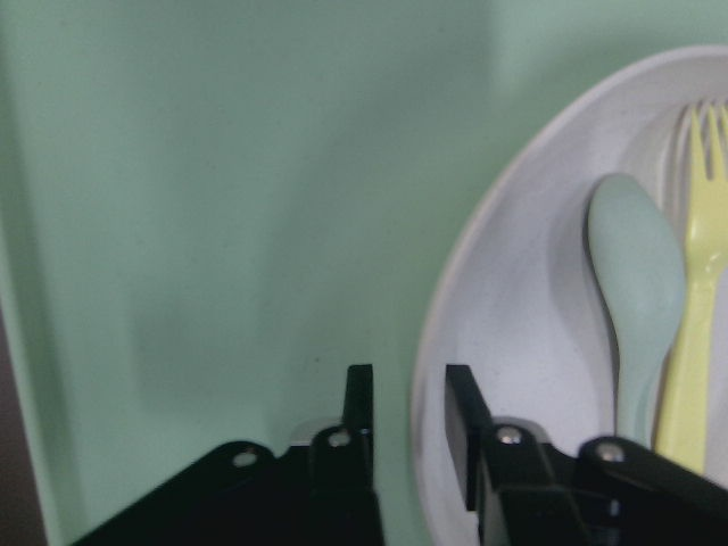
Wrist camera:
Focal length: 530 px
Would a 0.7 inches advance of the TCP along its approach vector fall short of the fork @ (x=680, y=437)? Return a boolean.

true

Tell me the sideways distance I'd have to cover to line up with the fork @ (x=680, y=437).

0.106 metres right

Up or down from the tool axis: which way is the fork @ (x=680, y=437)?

down

